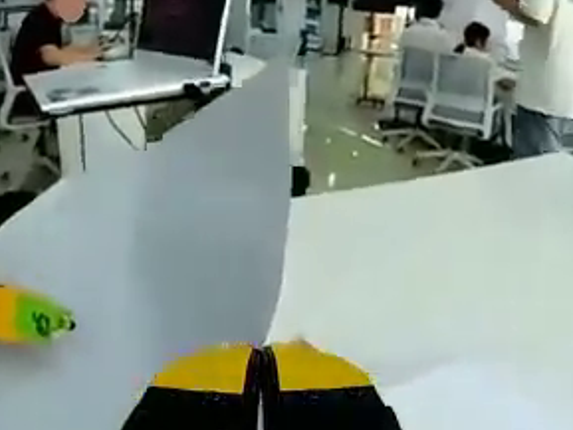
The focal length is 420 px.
The point at 457,10 or the point at 38,169, farther from camera?

the point at 457,10

Of the two, the point at 542,183 and the point at 405,42, which one is farther back?

the point at 405,42

What's the distance to the point at 286,308 from the camera position? [feet]

1.1 ft

quick q: the point at 353,179 under 6 ft from the cam? Answer yes or no.

no

Say the depth of the point at 458,50. [feet]

8.8 ft

Roughly how far is the point at 458,50 from the point at 353,179 in the actual scene? [feet]

4.0 ft

